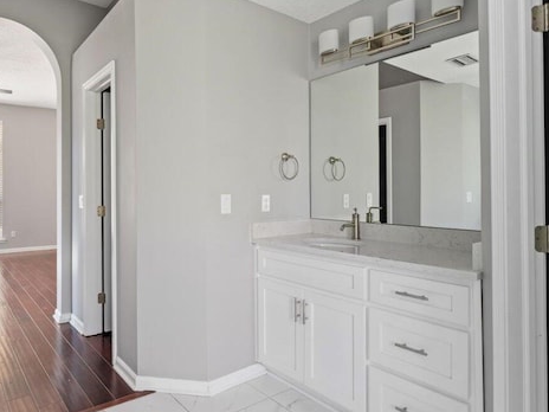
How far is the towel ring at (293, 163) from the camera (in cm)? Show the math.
Opposite edges: (288, 152), (288, 180)
Physical size ≈ 19.7 cm
Size in the image = 180 − 152 = 28 px
Focal length ≈ 390 px
Depth = focal length × physical size ÷ size in the image = 390 × 19.7 ÷ 28 = 274.4 cm
